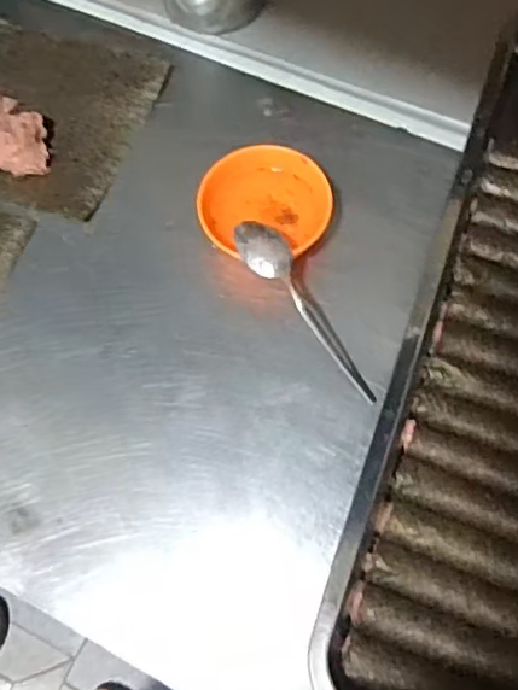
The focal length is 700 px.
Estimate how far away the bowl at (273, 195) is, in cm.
58.4
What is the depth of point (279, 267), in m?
0.538
